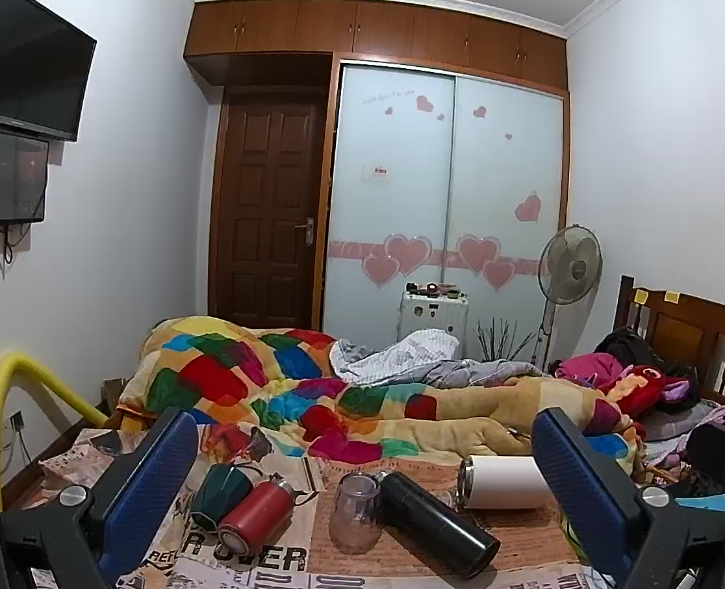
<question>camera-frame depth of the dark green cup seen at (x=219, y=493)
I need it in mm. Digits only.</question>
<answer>464</answer>
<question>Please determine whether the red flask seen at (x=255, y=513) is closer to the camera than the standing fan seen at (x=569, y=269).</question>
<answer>Yes</answer>
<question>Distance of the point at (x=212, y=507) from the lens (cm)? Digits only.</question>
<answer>44.4</answer>
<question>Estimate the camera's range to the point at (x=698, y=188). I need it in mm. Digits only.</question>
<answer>1165</answer>
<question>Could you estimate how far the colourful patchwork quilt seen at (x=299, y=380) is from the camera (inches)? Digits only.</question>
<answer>46.7</answer>
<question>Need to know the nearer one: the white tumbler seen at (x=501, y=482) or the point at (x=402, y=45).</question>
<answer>white tumbler seen at (x=501, y=482)</answer>
